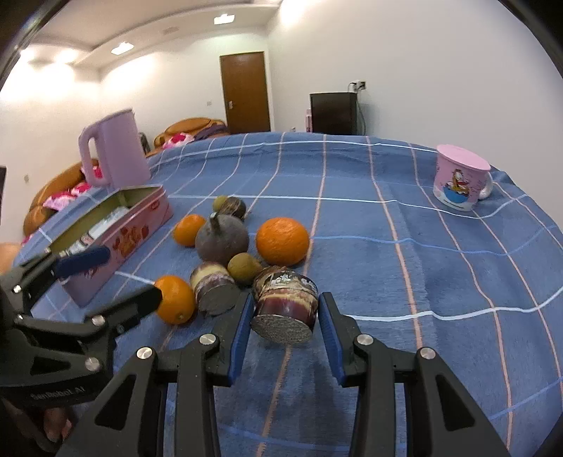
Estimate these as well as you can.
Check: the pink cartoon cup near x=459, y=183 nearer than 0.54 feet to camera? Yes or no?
no
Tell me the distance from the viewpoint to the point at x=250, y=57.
approximately 9.9 feet
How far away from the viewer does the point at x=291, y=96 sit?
approximately 8.8 feet
